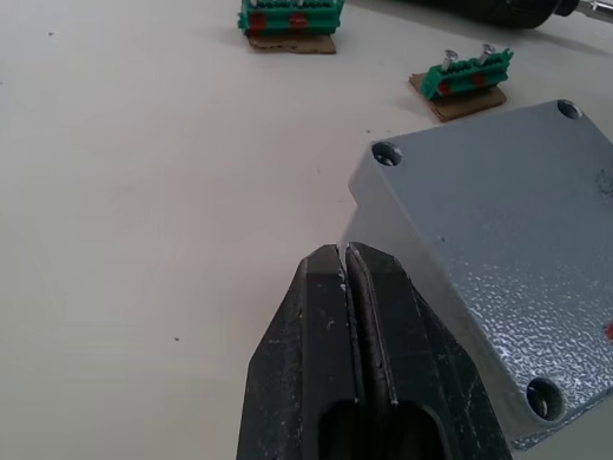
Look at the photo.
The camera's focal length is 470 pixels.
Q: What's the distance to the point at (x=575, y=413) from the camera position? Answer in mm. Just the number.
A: 88
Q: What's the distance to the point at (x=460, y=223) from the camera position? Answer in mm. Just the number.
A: 104
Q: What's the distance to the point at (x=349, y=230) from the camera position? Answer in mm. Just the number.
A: 123
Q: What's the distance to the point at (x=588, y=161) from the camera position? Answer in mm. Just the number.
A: 125
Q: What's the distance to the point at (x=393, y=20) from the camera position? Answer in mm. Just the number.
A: 240
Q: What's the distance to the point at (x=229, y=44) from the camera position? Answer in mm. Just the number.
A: 204
